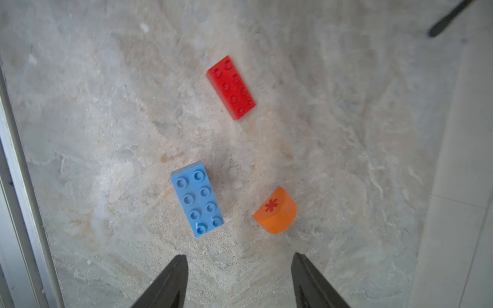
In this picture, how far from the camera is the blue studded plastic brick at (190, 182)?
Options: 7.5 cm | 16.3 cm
16.3 cm

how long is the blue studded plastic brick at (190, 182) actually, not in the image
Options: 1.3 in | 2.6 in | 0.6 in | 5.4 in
2.6 in

